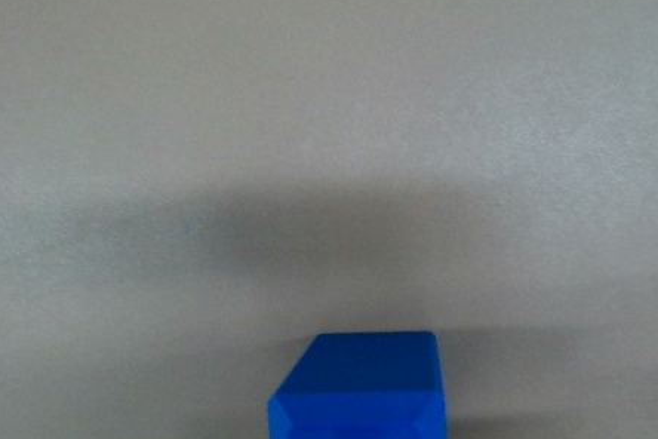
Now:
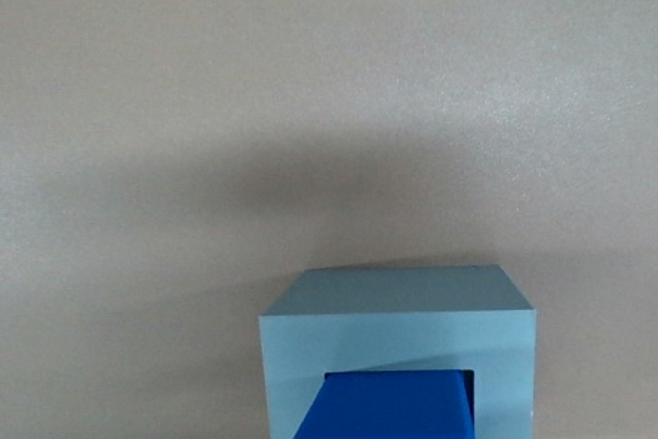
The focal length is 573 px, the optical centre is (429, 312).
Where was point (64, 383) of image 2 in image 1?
[516, 374]
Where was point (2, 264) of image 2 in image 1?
[477, 216]
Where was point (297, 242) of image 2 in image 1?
out of view
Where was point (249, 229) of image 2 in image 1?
out of view
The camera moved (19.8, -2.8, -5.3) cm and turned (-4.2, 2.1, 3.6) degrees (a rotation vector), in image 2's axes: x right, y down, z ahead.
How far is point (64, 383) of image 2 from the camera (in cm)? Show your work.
Match in image 1: (516, 374)
Lens distortion: small
With the camera's turn undone = (516, 374) rotated by (4.2, -2.1, -3.6) degrees = (497, 327)
Disparity in x = 497 - 64 = 433 px
Pixels from centre = 497 - 429 = 68 px
Depth = (focal length · move right - pixels from centre · move ahead) / disparity = (573 · 19.8 - 68 · (-5.3)) / 433 = (11345.4 - (-360.4)) / 433 = 11705.8 / 433 = 27.0 cm
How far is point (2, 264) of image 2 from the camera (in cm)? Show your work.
Match in image 1: (477, 216)
Lens distortion: small
With the camera's turn undone = (477, 216) rotated by (4.2, -2.1, -3.6) degrees = (449, 170)
Disparity in x = 449 - 2 = 447 px
Pixels from centre = 449 - 429 = 20 px
Depth = (focal length · move right - pixels from centre · move ahead) / disparity = (573 · 19.8 - 20 · (-5.3)) / 447 = (11345.4 - (-106)) / 447 = 11451.4 / 447 = 25.6 cm
